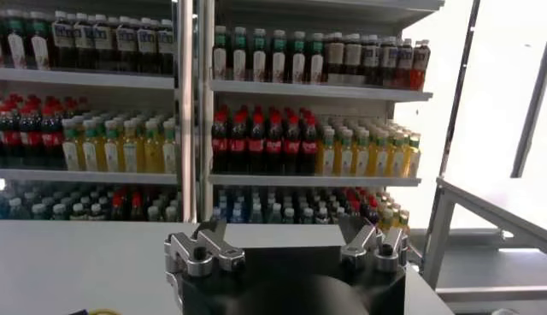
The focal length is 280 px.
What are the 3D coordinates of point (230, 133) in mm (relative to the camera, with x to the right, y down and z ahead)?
(-181, -107, 1099)

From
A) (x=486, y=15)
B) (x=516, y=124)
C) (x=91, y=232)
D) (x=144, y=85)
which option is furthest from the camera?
(x=516, y=124)

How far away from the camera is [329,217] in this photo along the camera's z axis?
46.39 inches

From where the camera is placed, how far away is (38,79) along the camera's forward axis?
0.977 meters

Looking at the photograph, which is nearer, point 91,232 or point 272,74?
point 91,232

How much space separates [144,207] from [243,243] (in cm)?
76.6

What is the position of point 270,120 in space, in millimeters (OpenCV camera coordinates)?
(-25, -158, 1106)

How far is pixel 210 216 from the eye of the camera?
1171 mm

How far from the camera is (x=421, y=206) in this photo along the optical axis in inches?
70.61

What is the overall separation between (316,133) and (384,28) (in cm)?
69.5

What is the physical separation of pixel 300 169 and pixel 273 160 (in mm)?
115

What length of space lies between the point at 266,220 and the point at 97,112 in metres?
0.832

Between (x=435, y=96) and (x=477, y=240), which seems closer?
(x=435, y=96)

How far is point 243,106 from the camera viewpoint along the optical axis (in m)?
1.271

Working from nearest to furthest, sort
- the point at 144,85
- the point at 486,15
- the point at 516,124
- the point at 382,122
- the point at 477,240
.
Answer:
the point at 144,85 → the point at 382,122 → the point at 486,15 → the point at 516,124 → the point at 477,240

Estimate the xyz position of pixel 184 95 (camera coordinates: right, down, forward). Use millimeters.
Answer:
(-299, -210, 910)

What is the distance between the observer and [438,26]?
149.7 centimetres

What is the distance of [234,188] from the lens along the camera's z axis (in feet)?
4.416

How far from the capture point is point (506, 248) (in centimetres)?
203.4

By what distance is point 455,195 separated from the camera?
94.1 cm

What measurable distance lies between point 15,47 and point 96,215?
2.095 feet

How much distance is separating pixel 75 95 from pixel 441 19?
73.42 inches

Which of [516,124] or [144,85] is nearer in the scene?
[144,85]
